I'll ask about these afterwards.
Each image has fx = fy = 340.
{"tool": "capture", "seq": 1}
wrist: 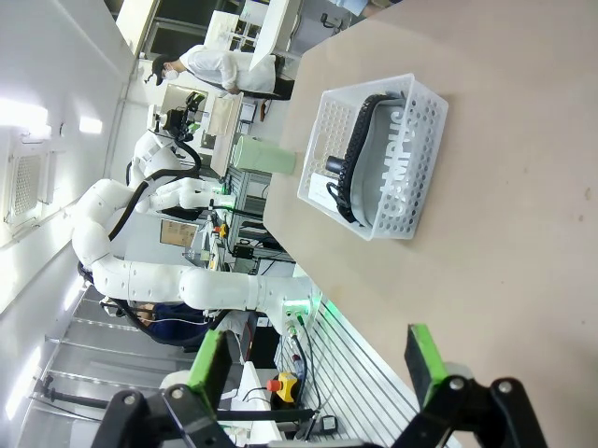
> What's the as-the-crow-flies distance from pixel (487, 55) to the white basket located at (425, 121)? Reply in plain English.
I get 12.4 cm.
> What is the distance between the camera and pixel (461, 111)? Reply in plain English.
Its depth is about 37.6 cm.
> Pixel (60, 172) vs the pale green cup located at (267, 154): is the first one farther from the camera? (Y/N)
Y.
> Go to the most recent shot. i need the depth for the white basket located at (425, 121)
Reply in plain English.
Around 39.1 cm.
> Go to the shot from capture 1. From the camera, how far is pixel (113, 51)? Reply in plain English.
It's roughly 328.5 cm from the lens.
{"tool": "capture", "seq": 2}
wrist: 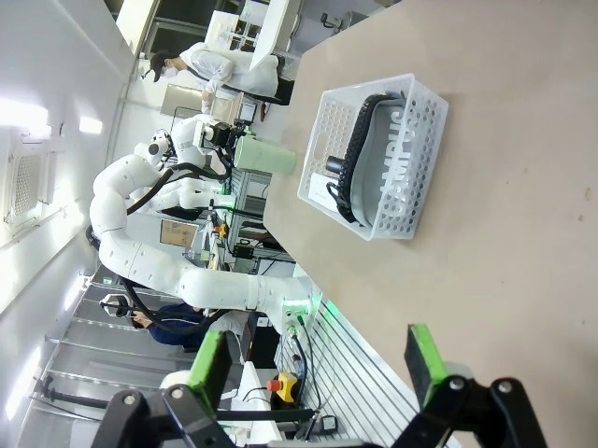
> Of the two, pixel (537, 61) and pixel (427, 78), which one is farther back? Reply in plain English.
Pixel (427, 78) is the more distant one.
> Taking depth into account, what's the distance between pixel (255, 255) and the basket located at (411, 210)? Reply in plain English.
My estimate is 238.1 cm.
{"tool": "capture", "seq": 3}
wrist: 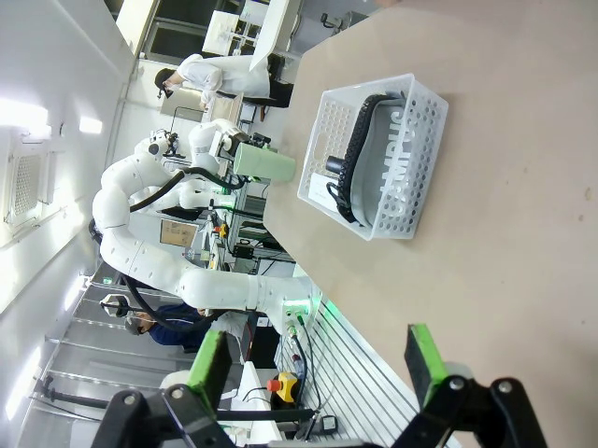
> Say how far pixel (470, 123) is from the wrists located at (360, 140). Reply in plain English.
They're about 14.3 cm apart.
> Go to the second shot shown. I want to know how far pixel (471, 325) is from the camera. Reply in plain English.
Depth: 32.3 cm.
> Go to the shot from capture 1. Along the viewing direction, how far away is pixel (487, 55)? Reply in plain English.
Estimated at 33.7 cm.
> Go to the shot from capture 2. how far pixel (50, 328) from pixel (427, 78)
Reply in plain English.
Close to 408.7 cm.
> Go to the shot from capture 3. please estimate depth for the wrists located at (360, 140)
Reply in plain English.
It's 41.9 cm away.
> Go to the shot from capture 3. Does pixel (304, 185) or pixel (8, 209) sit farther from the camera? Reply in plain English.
Pixel (8, 209) lies farther out.
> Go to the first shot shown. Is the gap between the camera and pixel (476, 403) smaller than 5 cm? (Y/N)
N.
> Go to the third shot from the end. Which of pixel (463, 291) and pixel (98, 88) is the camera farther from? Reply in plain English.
It's pixel (98, 88).
